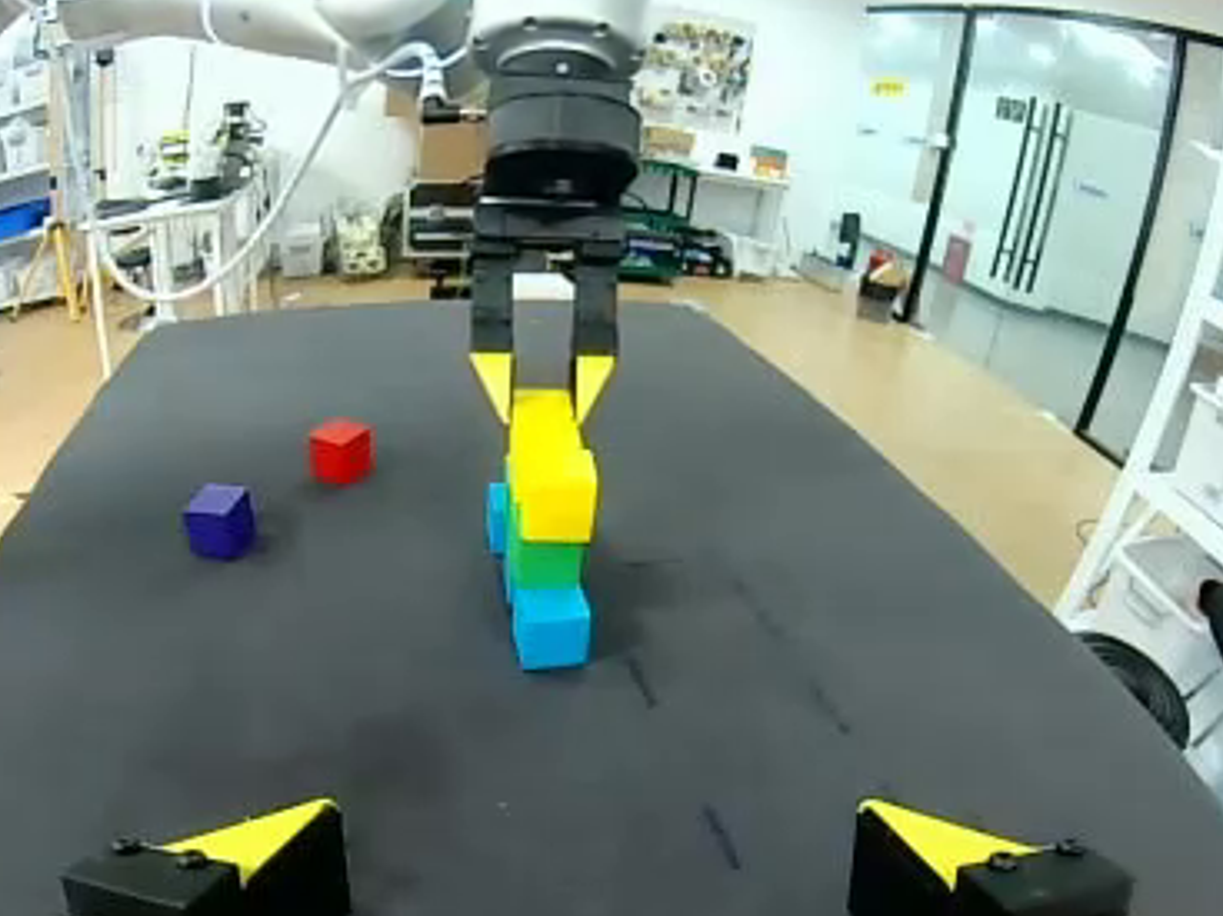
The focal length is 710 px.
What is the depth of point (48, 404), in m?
2.17
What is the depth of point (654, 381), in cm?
63.0
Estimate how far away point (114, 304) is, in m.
3.17
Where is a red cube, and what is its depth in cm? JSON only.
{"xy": [341, 448], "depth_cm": 41.4}
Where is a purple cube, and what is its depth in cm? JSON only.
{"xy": [221, 514], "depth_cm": 33.7}
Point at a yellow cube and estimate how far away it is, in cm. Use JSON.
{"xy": [554, 487], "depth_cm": 29.1}
